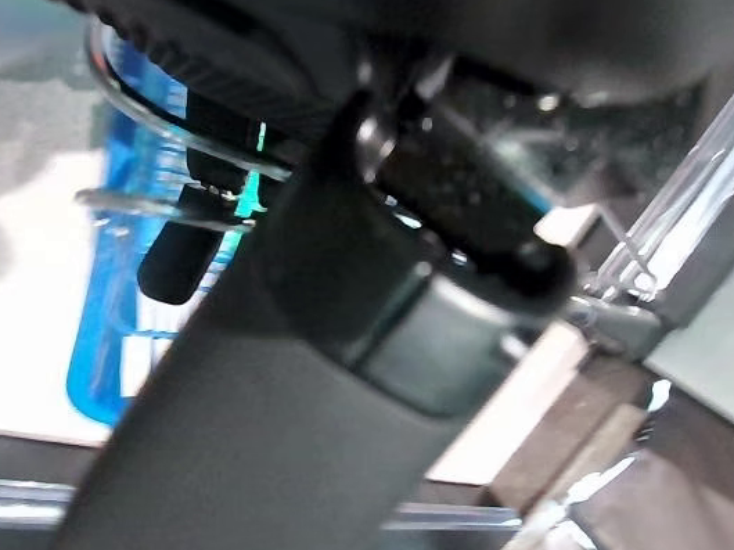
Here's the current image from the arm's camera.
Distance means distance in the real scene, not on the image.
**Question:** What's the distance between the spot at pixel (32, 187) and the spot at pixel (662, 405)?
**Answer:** 1.460 m

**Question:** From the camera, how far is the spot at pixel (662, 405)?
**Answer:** 1.145 m

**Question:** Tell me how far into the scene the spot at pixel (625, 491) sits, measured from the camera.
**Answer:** 1.166 m

